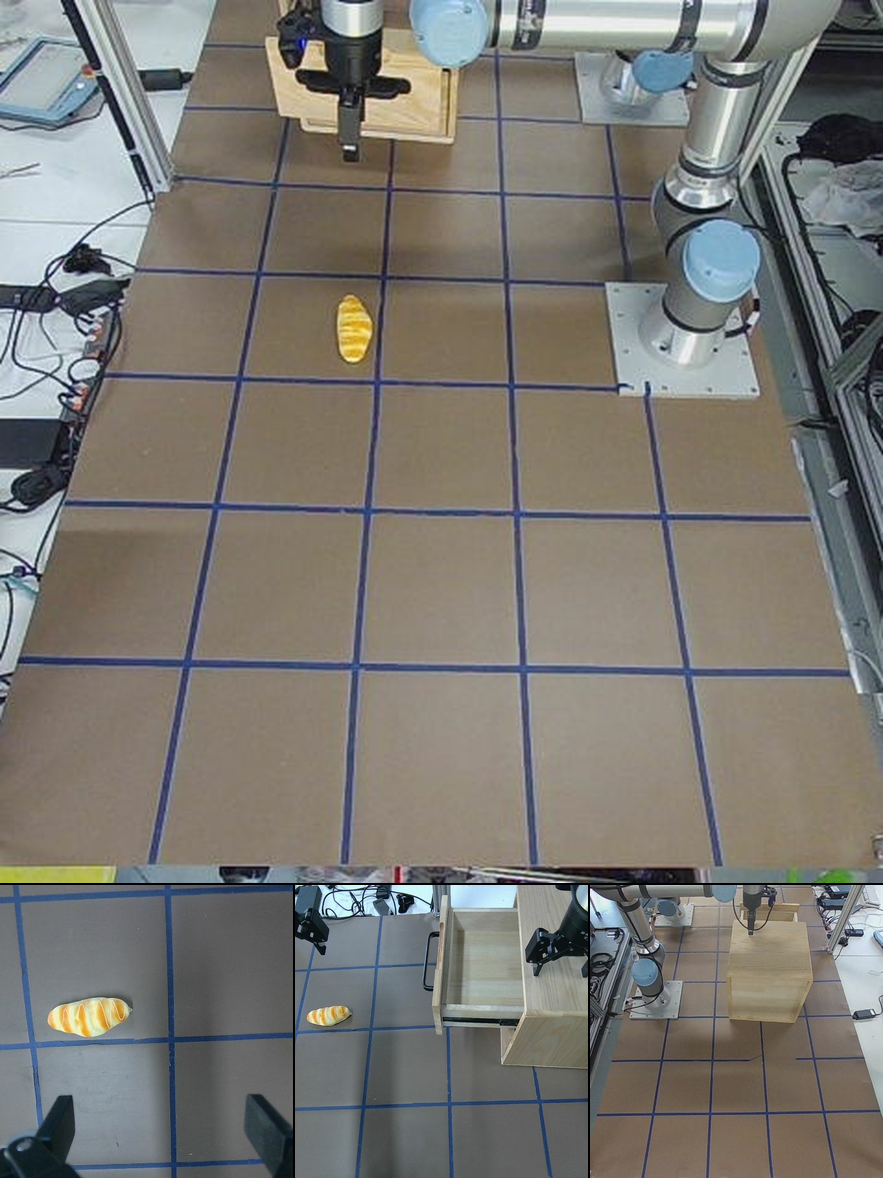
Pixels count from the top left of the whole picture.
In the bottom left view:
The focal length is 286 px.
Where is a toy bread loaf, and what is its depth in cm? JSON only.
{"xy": [90, 1016], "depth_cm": 44.8}
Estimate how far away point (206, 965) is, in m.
0.470
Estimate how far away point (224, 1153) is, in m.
0.531
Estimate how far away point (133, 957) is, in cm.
46.8
